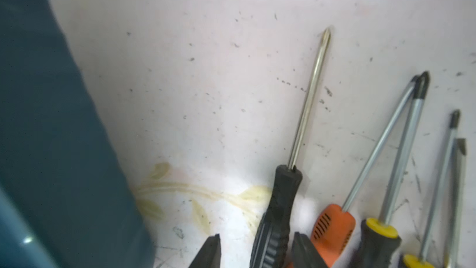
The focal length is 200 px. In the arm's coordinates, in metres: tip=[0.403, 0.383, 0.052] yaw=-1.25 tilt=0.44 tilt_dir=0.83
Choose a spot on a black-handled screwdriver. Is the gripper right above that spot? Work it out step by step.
Black-handled screwdriver: pixel (275, 227)
Going straight down, the gripper lands at: (262, 227)
Offset right in the picture ≈ 0.008 m
Offset up in the picture ≈ 0.003 m
Picture right, in the arm's axes = (cos(yaw), sin(yaw)) = (cos(-1.25), sin(-1.25)) = (0.315, -0.949)
Picture up, in the arm's axes = (-sin(yaw), cos(yaw)) = (0.949, 0.315)
Move = offset right * picture right + offset up * picture up = 0.008 * (0.315, -0.949) + 0.003 * (0.949, 0.315) = (0.005, -0.007) m
New position = tip + move = (0.403, 0.383) + (0.005, -0.007) = (0.408, 0.376) m
Length of the move = sqrt(0.005^2 + (-0.007)^2) = 0.009 m
Lined up (within 0.02 m)? 0.009 < 0.02, so yes
